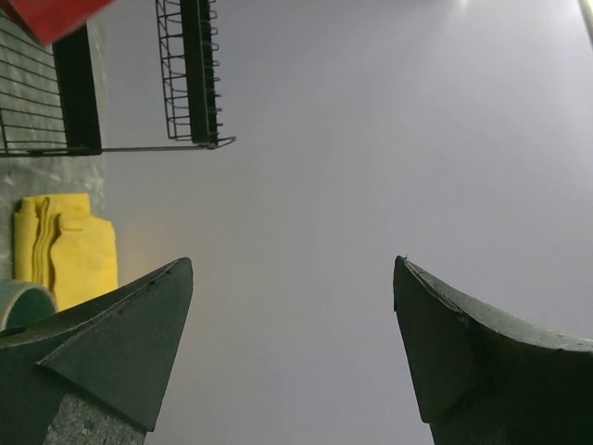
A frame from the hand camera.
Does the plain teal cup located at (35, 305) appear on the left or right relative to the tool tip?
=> Left.
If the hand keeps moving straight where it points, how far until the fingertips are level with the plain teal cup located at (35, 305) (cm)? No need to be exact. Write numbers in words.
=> Eight centimetres.
